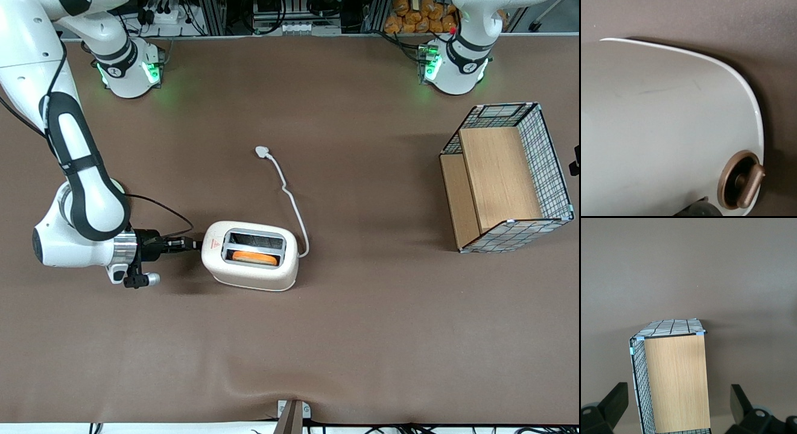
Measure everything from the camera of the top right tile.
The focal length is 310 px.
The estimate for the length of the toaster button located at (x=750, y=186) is 3.9 centimeters.
